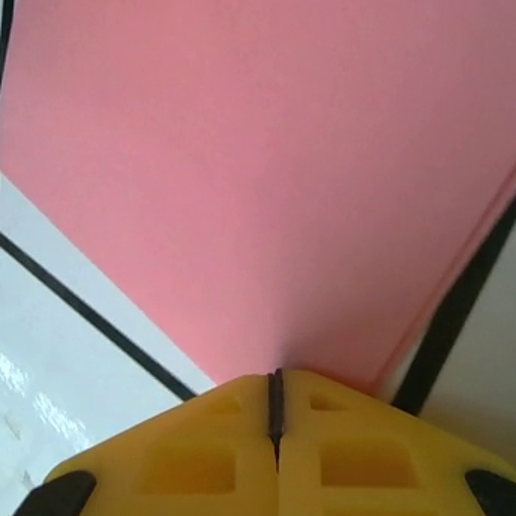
Give me the in-plane correction for aiming the gripper at the pink paper located at (x=303, y=42). Give it in inches.
0 in right and 2 in up should do it.

Where along the depth axis is the pink paper located at (x=303, y=42), counting from the camera? Give it in inches.
Maybe 3 in.

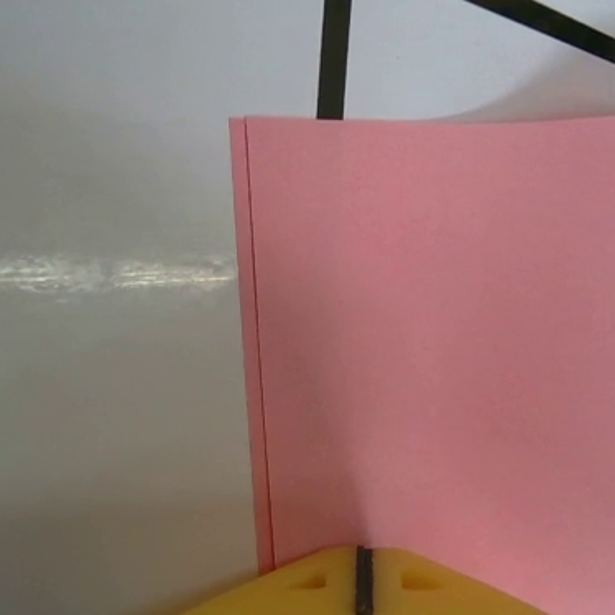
Where along the depth axis is the pink paper located at (x=497, y=314), counting from the camera? Give it in inches.
Maybe 4 in.

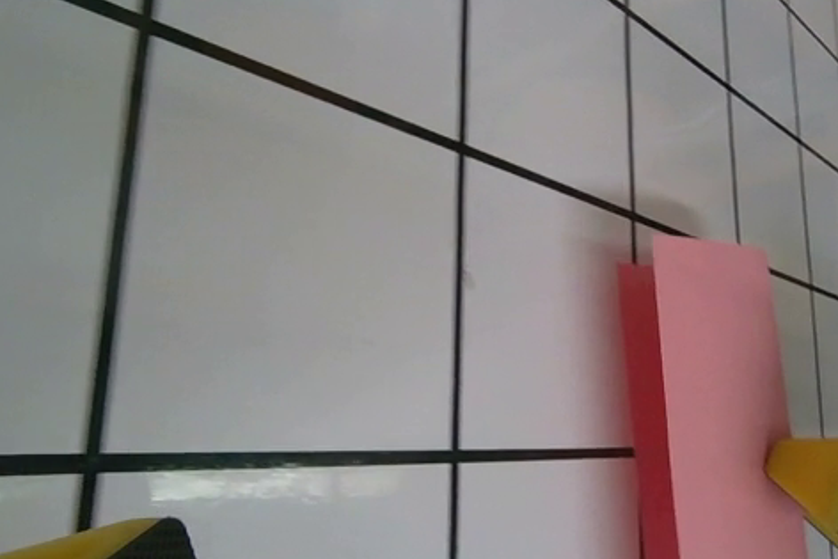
Where along the depth axis is the pink sheet located at (x=725, y=542), counting from the camera? Give it in inches.
Maybe 10 in.

